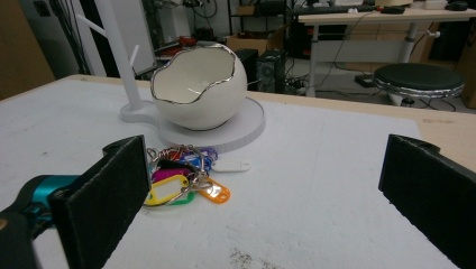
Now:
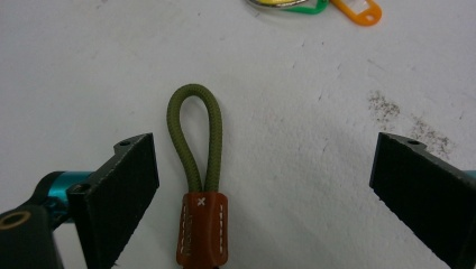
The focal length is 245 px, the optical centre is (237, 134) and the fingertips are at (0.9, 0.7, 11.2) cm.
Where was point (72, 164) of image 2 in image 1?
out of view
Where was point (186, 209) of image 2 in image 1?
out of view
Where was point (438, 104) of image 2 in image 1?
[274, 245]
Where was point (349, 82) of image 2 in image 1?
[215, 247]
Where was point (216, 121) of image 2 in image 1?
out of view
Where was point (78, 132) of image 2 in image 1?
out of view
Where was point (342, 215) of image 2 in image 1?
out of view
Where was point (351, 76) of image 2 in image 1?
[217, 242]
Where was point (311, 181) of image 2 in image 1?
out of view
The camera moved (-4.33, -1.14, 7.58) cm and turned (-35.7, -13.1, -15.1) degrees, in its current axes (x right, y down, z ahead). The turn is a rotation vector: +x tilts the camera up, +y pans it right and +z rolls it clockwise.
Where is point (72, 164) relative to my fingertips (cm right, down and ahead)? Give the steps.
In image 1: out of view, so can't triangulate
Estimated depth ≈ 14.5 cm
Right of the camera = (x − centre x) × depth / focal length = (72 − 237) × 14.5 / 245 = -9.8 cm
Down from the camera = (y − centre y) × depth / focal length = (164 − 134) × 14.5 / 245 = 1.8 cm
Offset = (right, down, depth) − fingertips = (-9.8, 1.8, 14.5) − (0.9, 0.7, 11.2) = (-10.7, 1.1, 3.3) cm
Would the fingertips close on that exact spot? no
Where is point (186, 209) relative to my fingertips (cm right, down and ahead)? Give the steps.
In image 1: out of view, so can't triangulate
Estimated depth ≈ 12.2 cm
Right of the camera = (x − centre x) × depth / focal length = (186 − 237) × 12.2 / 245 = -2.5 cm
Down from the camera = (y − centre y) × depth / focal length = (209 − 134) × 12.2 / 245 = 3.7 cm
Offset = (right, down, depth) − fingertips = (-2.5, 3.7, 12.2) − (0.9, 0.7, 11.2) = (-3.4, 3.0, 1.0) cm
Would the fingertips close on that exact spot? no
